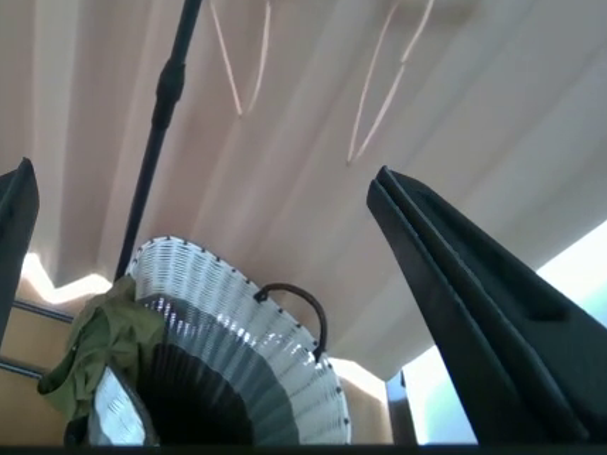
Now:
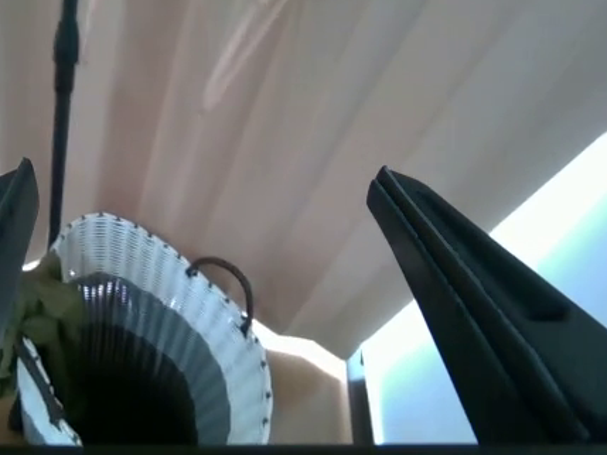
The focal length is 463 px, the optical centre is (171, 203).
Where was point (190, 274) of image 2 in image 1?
[258, 299]
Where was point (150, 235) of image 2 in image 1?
[218, 259]
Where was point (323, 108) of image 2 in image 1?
[387, 140]
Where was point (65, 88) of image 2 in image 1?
[163, 123]
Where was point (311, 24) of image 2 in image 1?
[387, 62]
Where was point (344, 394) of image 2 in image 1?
[385, 415]
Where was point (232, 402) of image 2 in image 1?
[301, 425]
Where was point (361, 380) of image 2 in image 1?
[402, 401]
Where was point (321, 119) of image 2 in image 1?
[385, 150]
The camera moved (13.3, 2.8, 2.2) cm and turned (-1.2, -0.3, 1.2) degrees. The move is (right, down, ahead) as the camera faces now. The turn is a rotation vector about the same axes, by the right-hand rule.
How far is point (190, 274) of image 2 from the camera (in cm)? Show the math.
In image 1: (258, 299)
Lens distortion: small
Without the rotation = (258, 299) rotated by (1.2, 0.3, -1.2) degrees = (262, 287)
Parallax in x = 262 - 190 = 72 px
Pixels from centre = 262 - 171 = 91 px
Depth = (focal length * move right - pixels from centre * move ahead) / parallax = (463 * 13.3 - 91 * 2.2) / 72 = (6157.9 - 200.2) / 72 = 5957.7 / 72 = 82.7 cm
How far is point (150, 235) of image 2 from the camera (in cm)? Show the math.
In image 1: (218, 259)
Lens distortion: small
Without the rotation = (218, 259) rotated by (1.2, 0.3, -1.2) degrees = (221, 248)
Parallax in x = 221 - 150 = 71 px
Pixels from centre = 221 - 171 = 50 px
Depth = (focal length * move right - pixels from centre * move ahead) / parallax = (463 * 13.3 - 50 * 2.2) / 71 = (6157.9 - 110) / 71 = 6047.9 / 71 = 85.2 cm
